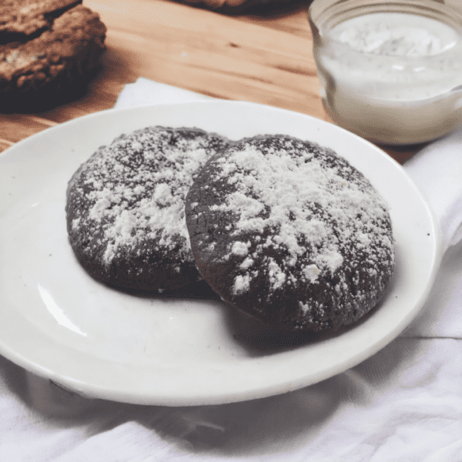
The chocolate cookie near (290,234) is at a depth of 0.231 m.
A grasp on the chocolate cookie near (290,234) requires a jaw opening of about 0.075 m.
